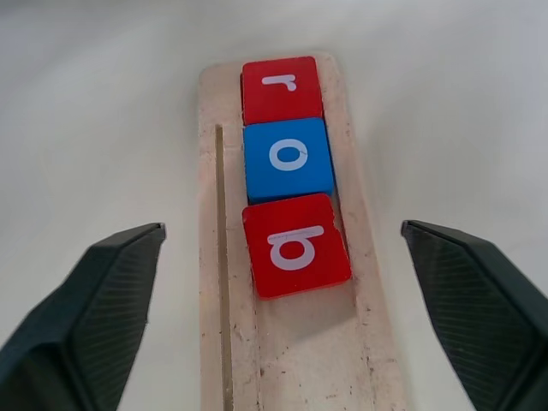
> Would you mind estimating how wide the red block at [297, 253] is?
About 3.0 centimeters
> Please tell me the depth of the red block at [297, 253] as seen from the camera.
About 11.1 centimeters
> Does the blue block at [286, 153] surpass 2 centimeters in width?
Yes
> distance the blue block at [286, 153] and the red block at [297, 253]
About 4.0 centimeters
